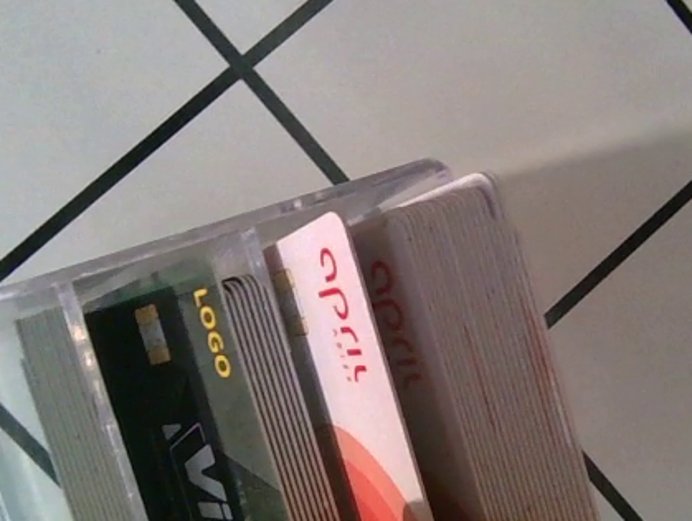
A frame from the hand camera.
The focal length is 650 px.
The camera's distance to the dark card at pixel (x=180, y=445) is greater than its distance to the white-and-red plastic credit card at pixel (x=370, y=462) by 3 centimeters.
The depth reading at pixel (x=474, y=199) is 9 centimeters.
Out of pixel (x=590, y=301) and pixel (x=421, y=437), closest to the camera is pixel (x=421, y=437).
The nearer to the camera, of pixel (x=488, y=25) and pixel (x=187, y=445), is pixel (x=187, y=445).
